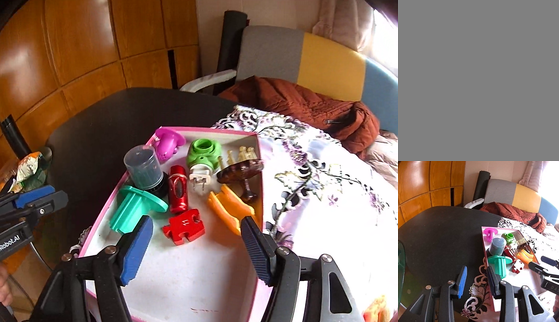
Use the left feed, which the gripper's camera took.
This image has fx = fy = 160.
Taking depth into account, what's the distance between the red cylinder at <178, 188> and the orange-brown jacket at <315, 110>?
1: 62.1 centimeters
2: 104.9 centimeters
1
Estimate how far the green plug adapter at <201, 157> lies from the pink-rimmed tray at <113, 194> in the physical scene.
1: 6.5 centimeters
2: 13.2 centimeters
2
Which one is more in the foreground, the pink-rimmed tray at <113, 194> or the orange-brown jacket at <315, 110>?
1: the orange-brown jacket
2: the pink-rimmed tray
2
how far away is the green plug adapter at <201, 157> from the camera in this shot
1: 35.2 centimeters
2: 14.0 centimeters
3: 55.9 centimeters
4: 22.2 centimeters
4
